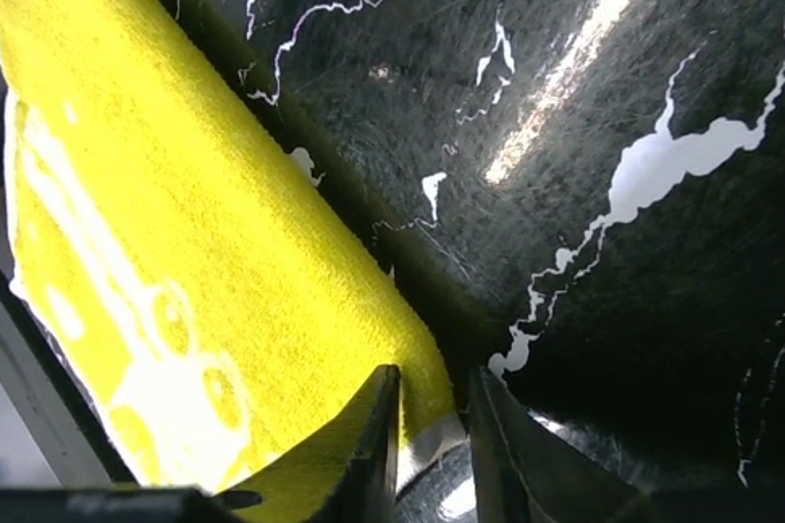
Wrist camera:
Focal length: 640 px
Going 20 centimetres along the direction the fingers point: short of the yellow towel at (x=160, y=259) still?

no

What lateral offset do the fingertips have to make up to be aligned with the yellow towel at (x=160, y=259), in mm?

left: 99 millimetres

